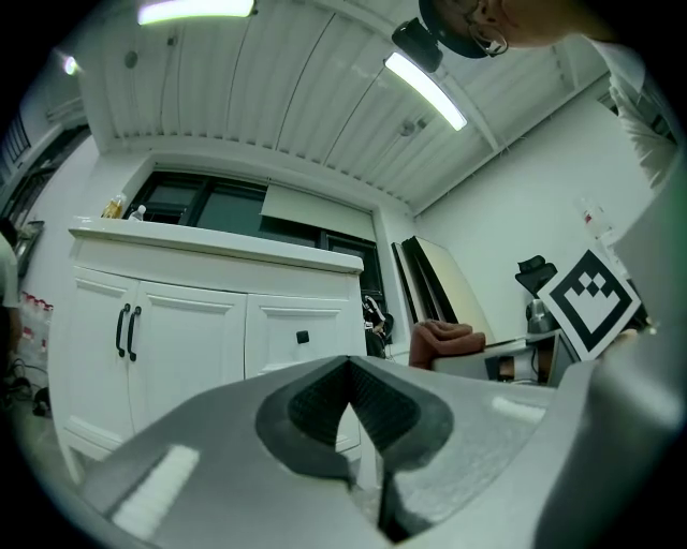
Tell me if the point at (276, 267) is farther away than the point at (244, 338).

Yes.

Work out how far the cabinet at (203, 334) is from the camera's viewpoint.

About 29.3 cm.

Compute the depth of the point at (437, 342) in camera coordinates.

About 13.4 cm.

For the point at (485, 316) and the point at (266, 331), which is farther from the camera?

The point at (485, 316).

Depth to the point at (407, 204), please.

About 286.5 cm.

